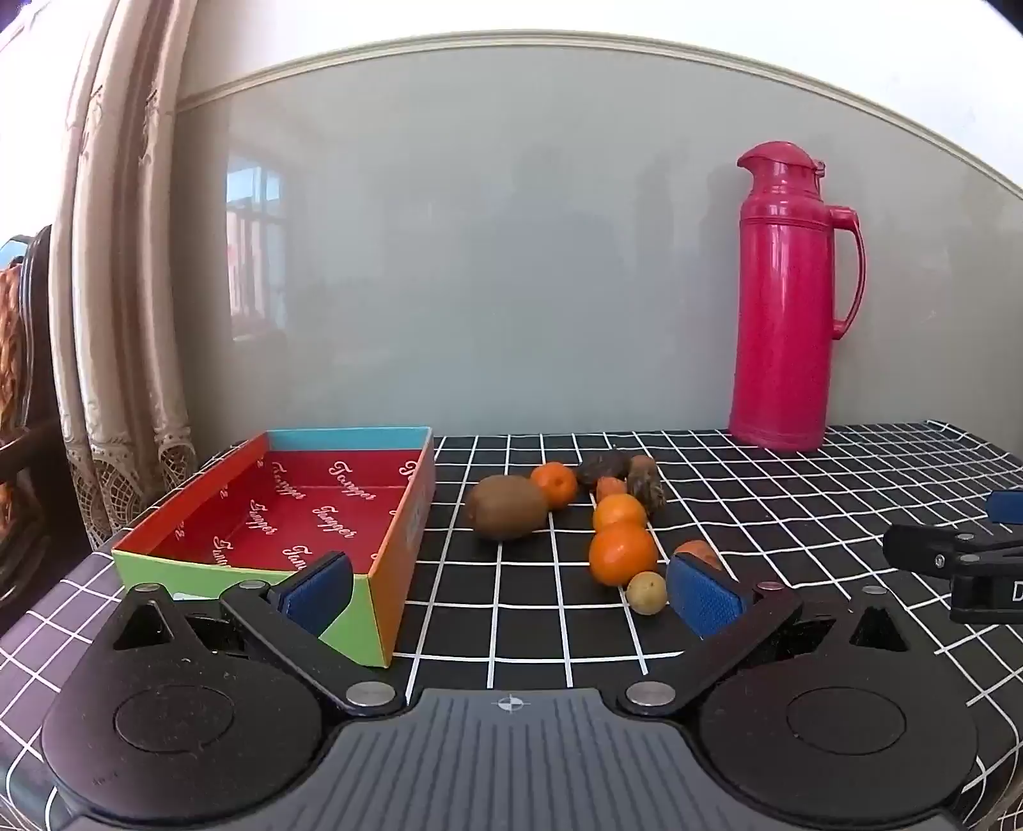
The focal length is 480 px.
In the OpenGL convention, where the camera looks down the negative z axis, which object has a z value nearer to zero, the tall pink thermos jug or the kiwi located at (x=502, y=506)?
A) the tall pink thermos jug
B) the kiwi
B)
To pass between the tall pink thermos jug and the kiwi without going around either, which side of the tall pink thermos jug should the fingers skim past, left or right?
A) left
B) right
A)
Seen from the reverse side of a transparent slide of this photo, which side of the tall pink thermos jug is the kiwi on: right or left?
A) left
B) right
B)
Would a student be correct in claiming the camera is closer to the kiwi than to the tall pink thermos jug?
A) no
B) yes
B)
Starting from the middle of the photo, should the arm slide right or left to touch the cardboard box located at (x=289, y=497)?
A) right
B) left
B)
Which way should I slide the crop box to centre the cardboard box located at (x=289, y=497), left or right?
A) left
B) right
A)
